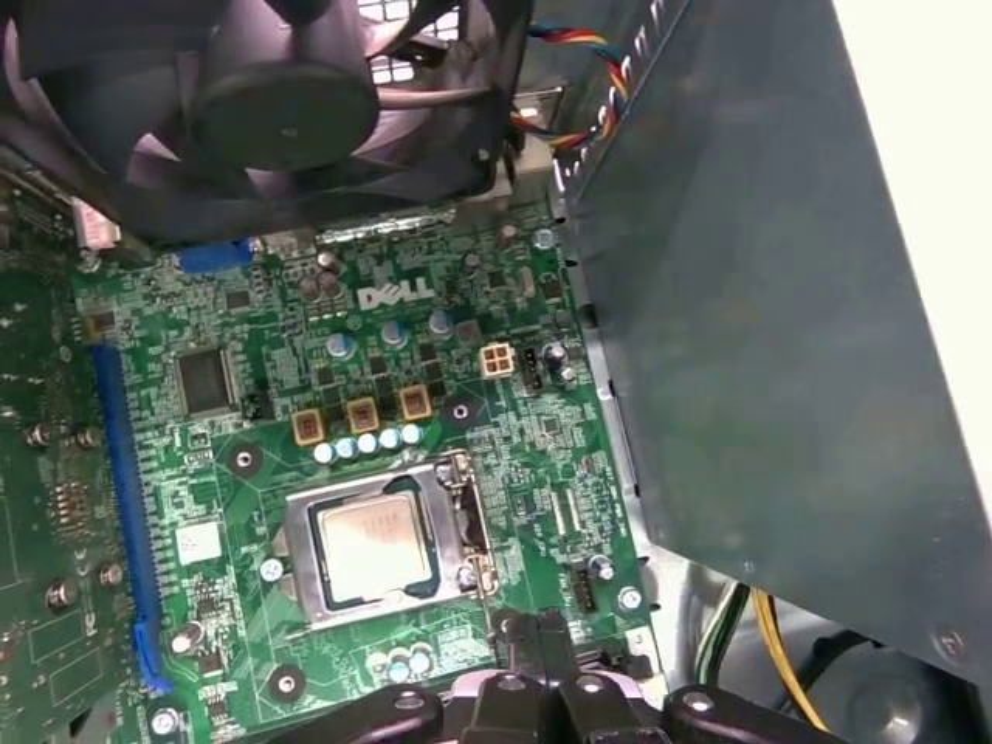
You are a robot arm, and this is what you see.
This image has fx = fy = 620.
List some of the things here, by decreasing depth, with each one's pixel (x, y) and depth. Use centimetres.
- green circuit board: [318, 360], 21.4 cm
- silver CPU processor: [408, 537], 20.4 cm
- yellow wire: [772, 639], 18.8 cm
- green circuit board: [65, 606], 15.6 cm
- multicolored wire cable: [595, 42], 14.6 cm
- black cooling fan: [177, 120], 12.8 cm
- grey metal panel: [794, 434], 12.1 cm

